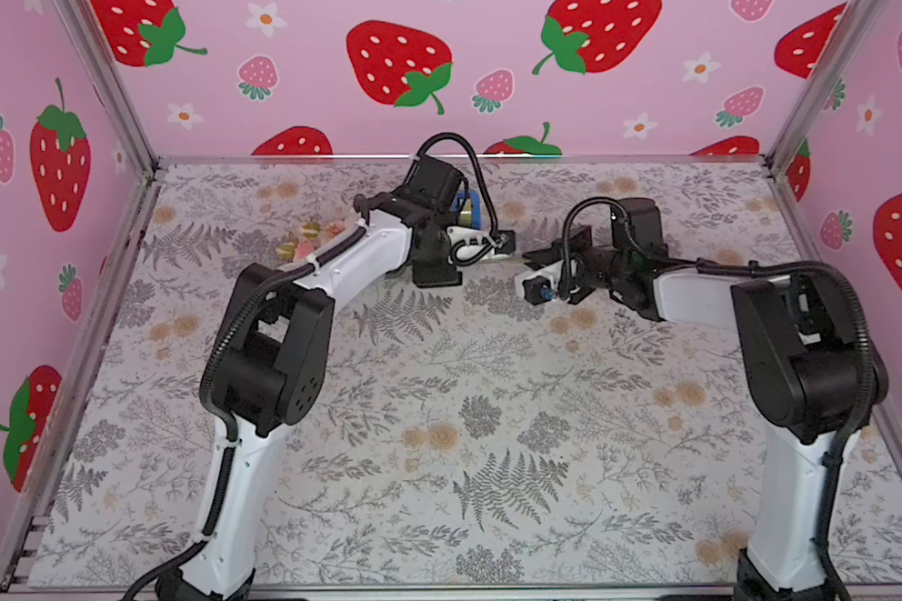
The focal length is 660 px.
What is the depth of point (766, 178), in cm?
124.0
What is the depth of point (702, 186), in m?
1.20
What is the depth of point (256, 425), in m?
0.60
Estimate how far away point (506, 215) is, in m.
1.15
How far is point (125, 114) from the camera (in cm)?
115.3
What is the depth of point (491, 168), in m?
1.23
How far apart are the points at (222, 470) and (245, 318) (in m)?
0.14
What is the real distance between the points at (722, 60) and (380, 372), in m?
0.76
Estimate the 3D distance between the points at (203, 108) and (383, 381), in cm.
59.2
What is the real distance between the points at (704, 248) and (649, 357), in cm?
24.3
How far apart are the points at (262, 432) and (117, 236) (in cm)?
72.9
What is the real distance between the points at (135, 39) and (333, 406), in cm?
66.2
